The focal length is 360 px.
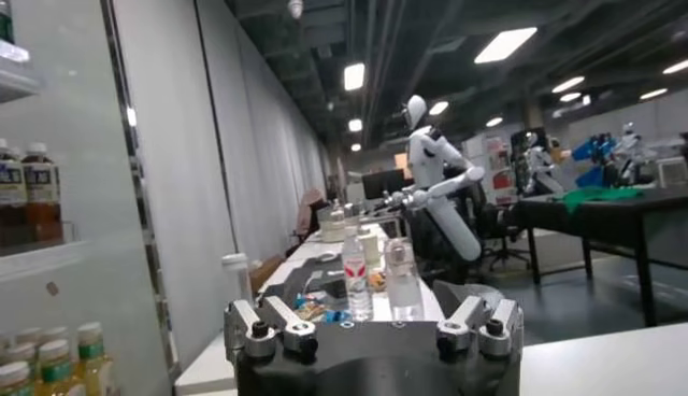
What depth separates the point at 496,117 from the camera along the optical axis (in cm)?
748.8

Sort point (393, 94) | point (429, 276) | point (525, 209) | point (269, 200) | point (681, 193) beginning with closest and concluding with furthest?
point (681, 193)
point (525, 209)
point (429, 276)
point (269, 200)
point (393, 94)

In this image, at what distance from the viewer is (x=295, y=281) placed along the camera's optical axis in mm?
1329

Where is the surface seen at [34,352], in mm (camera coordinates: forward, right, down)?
(625, -550, 264)

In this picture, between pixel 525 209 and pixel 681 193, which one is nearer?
pixel 681 193

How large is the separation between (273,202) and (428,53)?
3.361 m

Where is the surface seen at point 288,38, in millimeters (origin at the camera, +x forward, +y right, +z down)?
(4923, -777, -2302)

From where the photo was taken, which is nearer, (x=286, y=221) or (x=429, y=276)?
(x=429, y=276)

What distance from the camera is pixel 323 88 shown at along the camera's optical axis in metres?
6.839

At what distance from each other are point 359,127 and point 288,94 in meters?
1.570

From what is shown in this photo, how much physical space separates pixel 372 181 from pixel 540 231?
2.289 metres

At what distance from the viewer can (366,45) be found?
5.471 meters

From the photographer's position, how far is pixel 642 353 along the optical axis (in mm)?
537

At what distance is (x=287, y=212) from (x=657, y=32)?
7.585 m

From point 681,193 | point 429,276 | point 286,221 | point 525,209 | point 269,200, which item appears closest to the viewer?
point 681,193

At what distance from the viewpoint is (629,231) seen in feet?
6.561

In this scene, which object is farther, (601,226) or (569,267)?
(569,267)

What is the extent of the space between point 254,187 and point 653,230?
3328 millimetres

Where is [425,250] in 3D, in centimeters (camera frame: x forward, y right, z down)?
(295.5, 67.3, 38.6)

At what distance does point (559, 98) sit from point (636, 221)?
664.7 cm

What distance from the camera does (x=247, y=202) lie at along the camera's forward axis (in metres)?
3.546

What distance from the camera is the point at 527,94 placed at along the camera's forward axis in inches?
287.66

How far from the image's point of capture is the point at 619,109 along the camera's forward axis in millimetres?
6998
